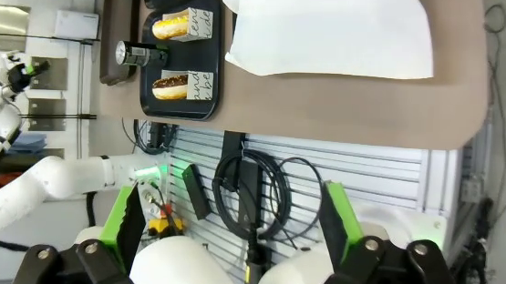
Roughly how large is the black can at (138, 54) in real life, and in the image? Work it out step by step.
Real size ~ 12.2 cm
Edges: (115, 52), (167, 57)
Size in the image = sqrt((167 - 115)**2 + (57 - 52)**2) = 52 px
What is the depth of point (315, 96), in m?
0.441
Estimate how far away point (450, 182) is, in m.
0.404
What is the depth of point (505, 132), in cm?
87.8
